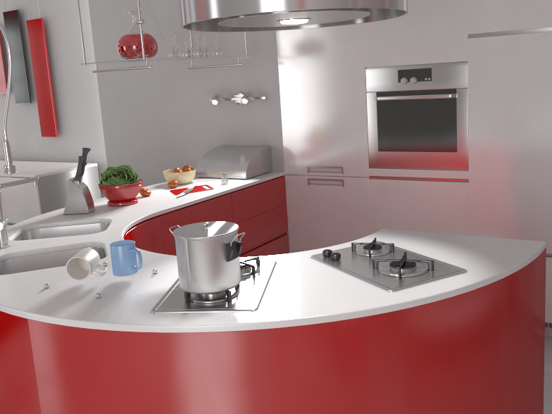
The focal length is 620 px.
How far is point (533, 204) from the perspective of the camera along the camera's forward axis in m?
3.30

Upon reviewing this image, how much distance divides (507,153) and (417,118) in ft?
1.76

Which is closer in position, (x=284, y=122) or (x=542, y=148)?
(x=542, y=148)

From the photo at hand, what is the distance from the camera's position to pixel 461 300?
70.0 inches

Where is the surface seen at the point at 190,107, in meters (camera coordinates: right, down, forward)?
(-0.60, -0.70, 4.40)

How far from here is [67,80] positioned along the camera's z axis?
17.4 feet

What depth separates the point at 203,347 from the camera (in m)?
1.64

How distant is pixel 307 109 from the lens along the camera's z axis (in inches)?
154

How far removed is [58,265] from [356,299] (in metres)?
1.37

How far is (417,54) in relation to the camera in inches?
136

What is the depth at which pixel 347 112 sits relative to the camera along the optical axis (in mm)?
3764

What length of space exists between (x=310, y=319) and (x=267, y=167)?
251 cm

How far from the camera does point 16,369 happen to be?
1901 mm

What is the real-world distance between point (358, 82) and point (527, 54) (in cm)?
95

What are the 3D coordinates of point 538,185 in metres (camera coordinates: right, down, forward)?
(1.38, -0.11, 3.27)

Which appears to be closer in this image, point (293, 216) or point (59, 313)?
point (59, 313)

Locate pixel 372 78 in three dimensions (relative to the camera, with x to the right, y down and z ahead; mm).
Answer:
(568, -753, 3636)

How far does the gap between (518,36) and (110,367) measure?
259 cm

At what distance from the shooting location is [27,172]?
4.89 metres

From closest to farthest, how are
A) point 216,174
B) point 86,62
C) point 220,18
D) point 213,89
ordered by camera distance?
point 220,18, point 216,174, point 213,89, point 86,62

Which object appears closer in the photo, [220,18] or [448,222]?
[220,18]

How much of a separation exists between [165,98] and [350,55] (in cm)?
149

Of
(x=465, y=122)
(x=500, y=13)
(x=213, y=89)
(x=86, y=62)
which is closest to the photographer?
(x=500, y=13)
